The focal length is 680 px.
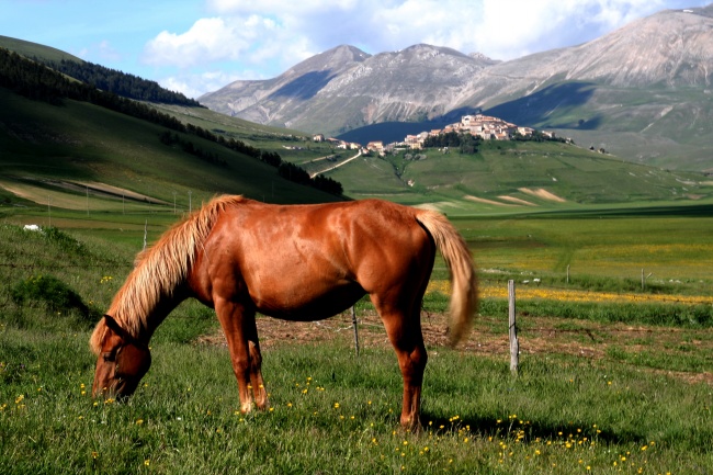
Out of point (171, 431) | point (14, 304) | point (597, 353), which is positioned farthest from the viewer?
point (597, 353)

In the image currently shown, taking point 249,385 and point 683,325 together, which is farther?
point 683,325

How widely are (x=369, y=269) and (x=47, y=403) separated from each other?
3.71 meters

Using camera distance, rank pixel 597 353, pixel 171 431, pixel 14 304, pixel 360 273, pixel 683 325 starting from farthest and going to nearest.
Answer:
pixel 683 325 → pixel 597 353 → pixel 14 304 → pixel 360 273 → pixel 171 431

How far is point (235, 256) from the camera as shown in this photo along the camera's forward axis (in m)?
8.34

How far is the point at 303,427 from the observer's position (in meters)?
6.88

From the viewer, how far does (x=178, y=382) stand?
32.2 feet

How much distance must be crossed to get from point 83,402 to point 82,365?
3861 mm

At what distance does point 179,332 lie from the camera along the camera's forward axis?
56.1 ft

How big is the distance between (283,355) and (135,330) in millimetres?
4246

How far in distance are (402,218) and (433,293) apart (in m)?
23.1

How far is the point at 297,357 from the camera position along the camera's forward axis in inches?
492

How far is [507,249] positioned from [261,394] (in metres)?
72.4

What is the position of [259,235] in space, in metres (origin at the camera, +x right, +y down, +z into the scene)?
(-1.19, -0.03, 8.30)

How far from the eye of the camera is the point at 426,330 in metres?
20.0

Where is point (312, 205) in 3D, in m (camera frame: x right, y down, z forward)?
(-0.56, -0.40, 8.48)

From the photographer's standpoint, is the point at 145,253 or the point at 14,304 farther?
the point at 14,304

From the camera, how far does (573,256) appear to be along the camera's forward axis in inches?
2827

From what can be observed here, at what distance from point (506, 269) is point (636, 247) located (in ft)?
103

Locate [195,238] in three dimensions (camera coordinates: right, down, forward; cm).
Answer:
(-203, 1, 859)

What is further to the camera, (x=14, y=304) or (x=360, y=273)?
(x=14, y=304)

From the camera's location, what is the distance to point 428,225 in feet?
26.9

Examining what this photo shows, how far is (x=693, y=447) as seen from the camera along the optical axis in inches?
315
